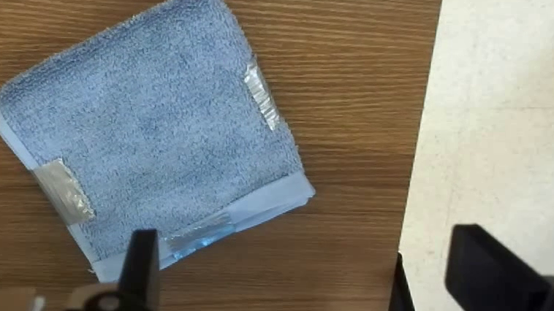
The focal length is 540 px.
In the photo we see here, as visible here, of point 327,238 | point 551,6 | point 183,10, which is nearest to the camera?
point 183,10

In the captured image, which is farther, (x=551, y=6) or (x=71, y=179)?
(x=551, y=6)

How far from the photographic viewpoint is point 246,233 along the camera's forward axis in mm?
428

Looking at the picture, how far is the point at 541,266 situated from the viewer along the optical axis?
1.369 metres

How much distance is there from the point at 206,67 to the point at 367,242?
7.86 inches

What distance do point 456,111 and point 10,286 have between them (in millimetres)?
1031

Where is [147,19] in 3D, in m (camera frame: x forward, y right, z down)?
(0.347, -0.085, -0.089)

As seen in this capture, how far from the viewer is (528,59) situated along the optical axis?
1206mm

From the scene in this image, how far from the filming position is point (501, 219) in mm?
1319

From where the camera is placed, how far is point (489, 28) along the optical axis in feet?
3.858

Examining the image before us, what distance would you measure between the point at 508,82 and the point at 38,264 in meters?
1.083

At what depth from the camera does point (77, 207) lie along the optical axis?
0.378 metres

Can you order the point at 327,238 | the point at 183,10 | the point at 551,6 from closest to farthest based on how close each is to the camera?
1. the point at 183,10
2. the point at 327,238
3. the point at 551,6

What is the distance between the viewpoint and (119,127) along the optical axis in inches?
14.36

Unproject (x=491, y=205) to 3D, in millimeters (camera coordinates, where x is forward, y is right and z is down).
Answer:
(1304, 490, 118)

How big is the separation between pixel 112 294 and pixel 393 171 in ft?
1.137

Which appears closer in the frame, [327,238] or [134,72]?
[134,72]

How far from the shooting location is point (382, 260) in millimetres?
457

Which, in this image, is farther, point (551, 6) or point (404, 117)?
point (551, 6)

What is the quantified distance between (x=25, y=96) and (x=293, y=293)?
26.3cm

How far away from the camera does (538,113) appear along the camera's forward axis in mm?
1246

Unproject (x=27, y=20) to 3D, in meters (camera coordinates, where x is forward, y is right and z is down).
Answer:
(0.353, -0.170, -0.092)

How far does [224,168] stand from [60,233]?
14.1 centimetres
